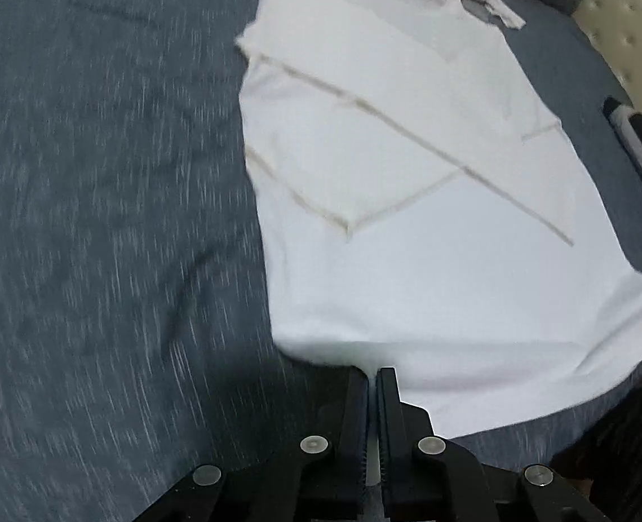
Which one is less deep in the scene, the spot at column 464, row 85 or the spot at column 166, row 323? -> The spot at column 166, row 323.
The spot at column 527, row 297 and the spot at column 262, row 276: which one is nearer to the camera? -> The spot at column 262, row 276.
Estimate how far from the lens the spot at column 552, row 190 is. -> About 15.2 inches.
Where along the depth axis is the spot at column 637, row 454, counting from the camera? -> About 10.0 inches.
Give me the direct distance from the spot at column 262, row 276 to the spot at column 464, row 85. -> About 14.7 inches.
